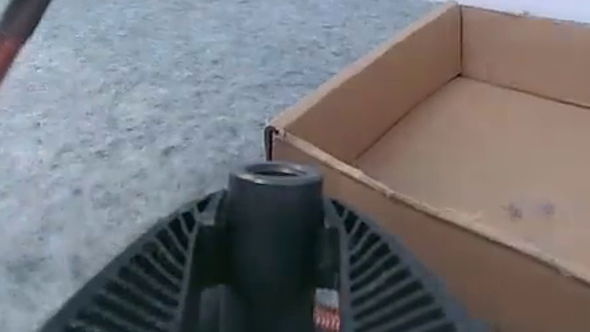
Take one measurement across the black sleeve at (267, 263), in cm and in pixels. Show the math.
True span: about 1.8 cm
Opposite edges: (227, 260), (317, 268)
Apparent span = sqrt((317 - 227)^2 + (268 - 260)^2) = 90 px
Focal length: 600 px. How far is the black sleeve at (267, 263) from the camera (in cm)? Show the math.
Depth = focal length * true span / apparent span = 600 * 1.8 / 90 = 12.0 cm
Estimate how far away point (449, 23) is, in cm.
32.6
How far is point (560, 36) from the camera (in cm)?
30.6
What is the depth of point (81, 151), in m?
0.28
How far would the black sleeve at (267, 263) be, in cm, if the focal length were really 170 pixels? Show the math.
Depth = focal length * true span / apparent span = 170 * 1.8 / 90 = 3.4 cm
